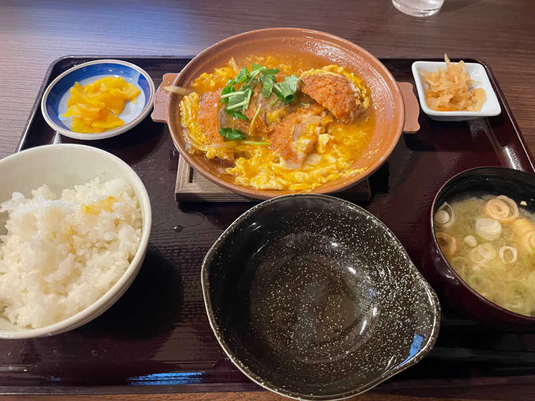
The straight-line distance between the pickled vegetable garnish @ <99, 104> and the scrambled egg topping @ <311, 140> is 17.9 centimetres.
Measured in 3D, the distance from the shredded pickled radish @ <453, 89> to the clay pot handle @ <410, 107> is 5.2 centimetres.
The shredded pickled radish sits 36.5 centimetres from the camera.
